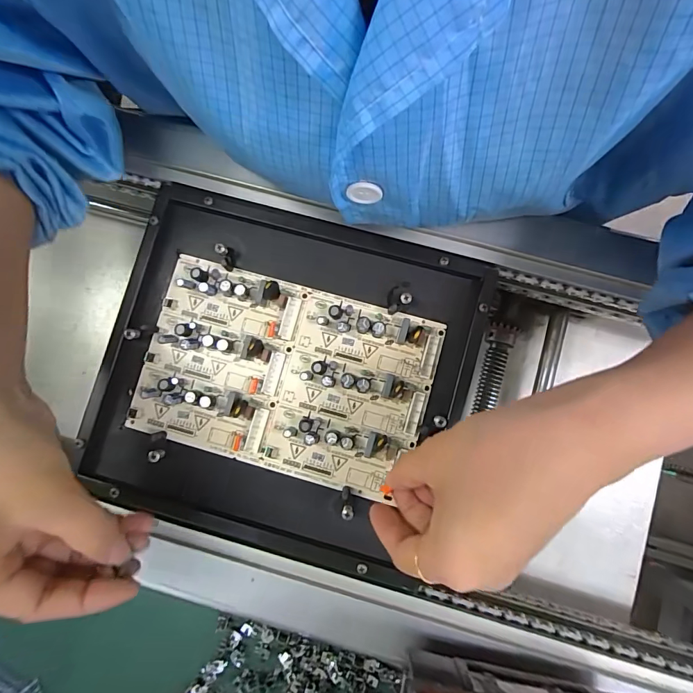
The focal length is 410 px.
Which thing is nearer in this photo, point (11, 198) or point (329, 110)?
point (329, 110)

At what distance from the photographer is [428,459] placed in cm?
21.2

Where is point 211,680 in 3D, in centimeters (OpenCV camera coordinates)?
(-9.1, 22.4, 27.4)

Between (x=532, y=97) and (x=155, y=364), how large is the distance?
0.930ft

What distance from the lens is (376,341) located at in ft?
0.993

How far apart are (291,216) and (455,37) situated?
0.608ft

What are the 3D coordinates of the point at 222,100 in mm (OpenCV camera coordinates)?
(-61, -120, 199)

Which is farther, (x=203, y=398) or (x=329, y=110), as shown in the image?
(x=203, y=398)

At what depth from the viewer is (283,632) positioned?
27.9 centimetres

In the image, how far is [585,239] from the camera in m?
0.348

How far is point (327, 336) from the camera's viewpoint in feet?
0.999

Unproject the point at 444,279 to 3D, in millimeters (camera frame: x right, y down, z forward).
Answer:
(73, -50, 304)

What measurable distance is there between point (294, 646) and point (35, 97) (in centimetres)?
37.8

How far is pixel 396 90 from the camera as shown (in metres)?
0.153

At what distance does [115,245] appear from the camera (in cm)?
43.9

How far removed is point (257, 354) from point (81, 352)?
0.238 meters

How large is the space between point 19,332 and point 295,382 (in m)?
0.169

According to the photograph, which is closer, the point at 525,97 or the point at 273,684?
the point at 525,97

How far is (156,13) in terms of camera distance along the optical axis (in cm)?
16.8

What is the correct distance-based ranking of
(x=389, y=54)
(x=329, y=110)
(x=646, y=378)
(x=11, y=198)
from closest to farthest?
(x=389, y=54)
(x=646, y=378)
(x=329, y=110)
(x=11, y=198)

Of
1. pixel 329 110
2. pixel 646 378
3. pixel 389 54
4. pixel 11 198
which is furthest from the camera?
pixel 11 198

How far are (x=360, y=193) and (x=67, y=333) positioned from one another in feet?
1.142

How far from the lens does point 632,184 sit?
25.4 centimetres
